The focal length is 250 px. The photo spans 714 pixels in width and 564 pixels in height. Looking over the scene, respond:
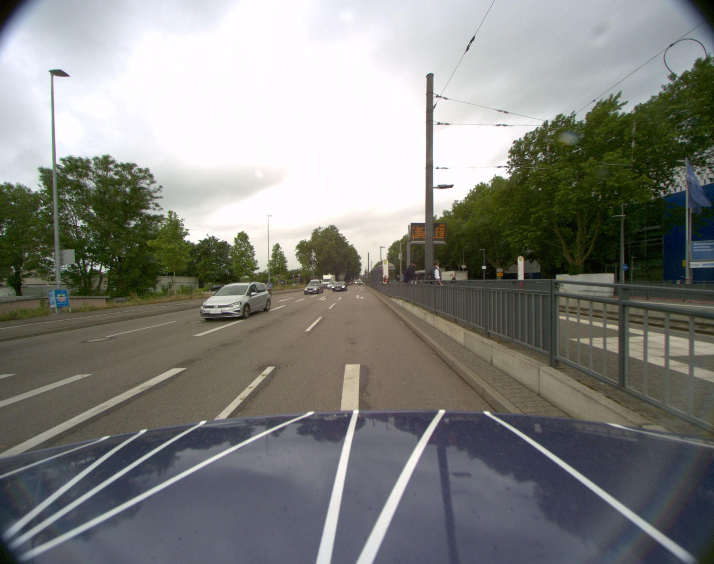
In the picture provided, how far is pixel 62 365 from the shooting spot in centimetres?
556

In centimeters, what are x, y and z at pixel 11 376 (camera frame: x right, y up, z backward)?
(-678, -185, -497)

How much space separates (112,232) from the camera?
1130 inches

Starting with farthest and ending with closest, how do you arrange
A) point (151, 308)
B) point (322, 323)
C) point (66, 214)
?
1. point (66, 214)
2. point (151, 308)
3. point (322, 323)

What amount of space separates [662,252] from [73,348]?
70213 millimetres

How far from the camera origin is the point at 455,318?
552 centimetres

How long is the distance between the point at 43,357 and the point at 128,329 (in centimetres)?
409

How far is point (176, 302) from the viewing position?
20.4 metres

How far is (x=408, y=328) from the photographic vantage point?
7570 mm

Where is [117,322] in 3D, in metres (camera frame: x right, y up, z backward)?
(-10.73, -1.82, -11.35)

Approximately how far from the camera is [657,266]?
51979 millimetres

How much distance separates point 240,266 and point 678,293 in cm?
3770

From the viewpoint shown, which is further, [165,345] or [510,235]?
[510,235]

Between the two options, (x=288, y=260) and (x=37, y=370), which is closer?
(x=37, y=370)

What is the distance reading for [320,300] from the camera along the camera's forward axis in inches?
815

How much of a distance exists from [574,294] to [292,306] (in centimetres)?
1883

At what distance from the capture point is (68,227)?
1147 inches

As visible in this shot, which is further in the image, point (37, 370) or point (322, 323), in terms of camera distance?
point (322, 323)

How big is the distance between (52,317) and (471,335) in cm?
1883

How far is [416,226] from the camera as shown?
11.4 m

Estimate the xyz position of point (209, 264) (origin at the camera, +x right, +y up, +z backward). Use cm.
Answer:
(-4044, 475, -6948)

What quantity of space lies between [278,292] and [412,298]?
3072cm

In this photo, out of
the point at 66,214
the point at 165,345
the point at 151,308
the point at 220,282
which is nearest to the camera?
the point at 165,345
